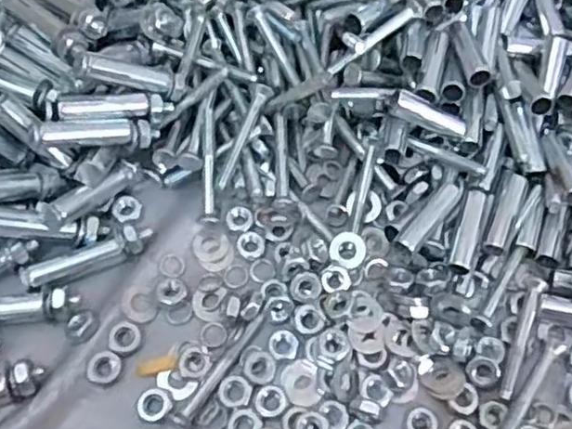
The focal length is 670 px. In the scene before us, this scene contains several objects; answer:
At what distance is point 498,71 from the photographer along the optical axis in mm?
324

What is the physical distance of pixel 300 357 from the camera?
0.29m

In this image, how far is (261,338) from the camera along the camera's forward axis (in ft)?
0.96

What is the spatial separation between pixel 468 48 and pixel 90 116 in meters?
0.18

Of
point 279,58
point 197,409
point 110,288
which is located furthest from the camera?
point 279,58

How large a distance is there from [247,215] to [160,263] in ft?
0.15

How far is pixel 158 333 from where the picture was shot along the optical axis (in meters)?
0.29

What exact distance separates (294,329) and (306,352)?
1.2 centimetres

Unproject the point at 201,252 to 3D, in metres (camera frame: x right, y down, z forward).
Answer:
(-0.038, 0.017, 0.315)

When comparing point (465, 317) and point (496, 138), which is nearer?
point (465, 317)

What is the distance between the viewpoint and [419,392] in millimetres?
285

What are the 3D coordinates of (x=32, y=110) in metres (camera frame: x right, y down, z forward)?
(-0.113, -0.047, 0.307)

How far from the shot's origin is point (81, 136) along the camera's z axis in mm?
307

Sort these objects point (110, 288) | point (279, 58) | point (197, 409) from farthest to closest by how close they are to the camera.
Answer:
point (279, 58) → point (110, 288) → point (197, 409)

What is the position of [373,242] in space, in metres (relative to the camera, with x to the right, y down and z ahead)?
(0.042, 0.013, 0.318)

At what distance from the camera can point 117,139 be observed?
319 millimetres

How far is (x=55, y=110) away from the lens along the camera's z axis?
0.30 meters

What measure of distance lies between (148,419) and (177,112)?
0.469 feet

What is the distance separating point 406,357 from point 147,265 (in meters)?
0.12

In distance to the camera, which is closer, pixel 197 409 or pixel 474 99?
pixel 197 409

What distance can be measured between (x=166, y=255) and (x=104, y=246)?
0.03 m

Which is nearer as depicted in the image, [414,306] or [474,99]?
[414,306]

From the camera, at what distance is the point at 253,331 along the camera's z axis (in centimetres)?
29.3
